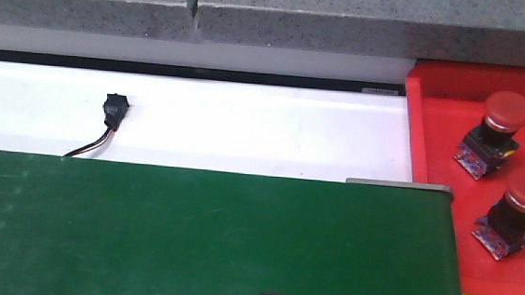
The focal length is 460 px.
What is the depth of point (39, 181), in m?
0.348
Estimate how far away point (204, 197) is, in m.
0.338
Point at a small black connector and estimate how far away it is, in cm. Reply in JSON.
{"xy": [116, 106], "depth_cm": 47.1}
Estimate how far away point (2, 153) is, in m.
0.363
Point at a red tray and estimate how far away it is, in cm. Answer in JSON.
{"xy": [447, 92], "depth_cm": 46.9}
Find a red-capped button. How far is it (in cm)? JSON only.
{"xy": [509, 109], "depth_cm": 36.6}
